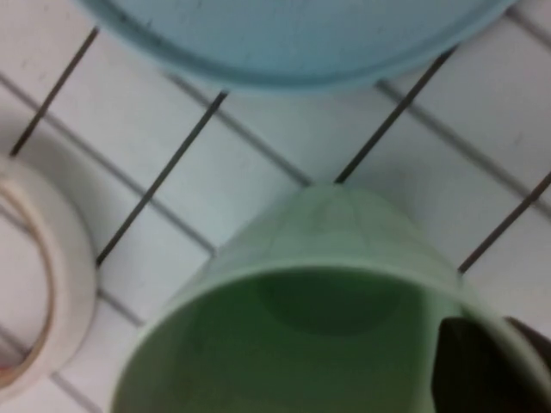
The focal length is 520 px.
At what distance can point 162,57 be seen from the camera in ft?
0.576

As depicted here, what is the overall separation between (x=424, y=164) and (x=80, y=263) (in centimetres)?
12.3

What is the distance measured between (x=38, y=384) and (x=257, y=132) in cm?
13.0

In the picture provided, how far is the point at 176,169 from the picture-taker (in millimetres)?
184

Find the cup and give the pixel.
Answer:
(327, 259)

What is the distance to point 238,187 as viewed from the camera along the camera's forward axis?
7.14 inches

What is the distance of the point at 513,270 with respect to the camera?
0.173 m

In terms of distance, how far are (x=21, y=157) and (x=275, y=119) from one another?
0.096m

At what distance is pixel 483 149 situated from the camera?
0.557 ft

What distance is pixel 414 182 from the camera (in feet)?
0.571

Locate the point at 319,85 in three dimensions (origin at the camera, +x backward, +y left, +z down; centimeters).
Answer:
(-17.0, -1.7, -4.1)

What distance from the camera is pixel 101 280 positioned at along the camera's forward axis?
0.194 m

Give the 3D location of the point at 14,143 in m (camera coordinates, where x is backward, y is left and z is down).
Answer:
(-0.192, 0.093, -0.025)

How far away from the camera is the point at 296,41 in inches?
6.82
